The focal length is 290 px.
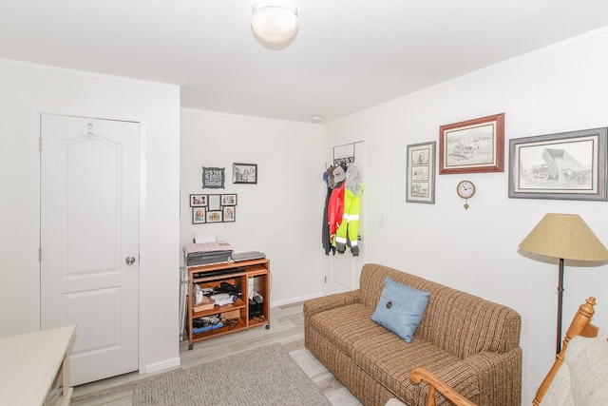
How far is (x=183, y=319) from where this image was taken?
3.04m

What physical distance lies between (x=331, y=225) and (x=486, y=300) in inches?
77.4

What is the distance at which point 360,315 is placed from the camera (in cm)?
268

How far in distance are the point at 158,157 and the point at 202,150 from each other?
0.98m

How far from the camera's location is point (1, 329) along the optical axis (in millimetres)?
2166

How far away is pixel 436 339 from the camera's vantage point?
2.24m

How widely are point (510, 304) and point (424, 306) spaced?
59 centimetres

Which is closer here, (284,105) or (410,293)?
(410,293)

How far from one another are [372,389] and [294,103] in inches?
107

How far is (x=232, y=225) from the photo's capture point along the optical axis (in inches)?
146

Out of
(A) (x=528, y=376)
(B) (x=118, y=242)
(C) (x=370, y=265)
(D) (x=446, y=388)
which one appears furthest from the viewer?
(C) (x=370, y=265)

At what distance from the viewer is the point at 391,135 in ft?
10.4

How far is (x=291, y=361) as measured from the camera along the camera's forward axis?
276 centimetres

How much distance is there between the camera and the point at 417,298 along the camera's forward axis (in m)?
2.34

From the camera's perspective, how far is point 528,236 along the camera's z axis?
5.69 ft

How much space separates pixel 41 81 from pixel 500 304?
149 inches

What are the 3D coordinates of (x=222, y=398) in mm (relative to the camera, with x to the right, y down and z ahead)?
(-627, 1511, 2275)

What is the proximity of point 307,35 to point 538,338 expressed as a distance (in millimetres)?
2518

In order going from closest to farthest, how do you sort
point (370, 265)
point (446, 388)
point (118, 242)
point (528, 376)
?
point (446, 388) → point (528, 376) → point (118, 242) → point (370, 265)

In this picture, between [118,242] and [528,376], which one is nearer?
[528,376]

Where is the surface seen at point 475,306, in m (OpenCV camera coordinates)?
(1.22, 0.74, 2.10)

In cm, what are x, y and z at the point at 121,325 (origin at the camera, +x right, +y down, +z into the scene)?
(-156, 105, 252)

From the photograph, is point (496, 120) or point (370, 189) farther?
point (370, 189)
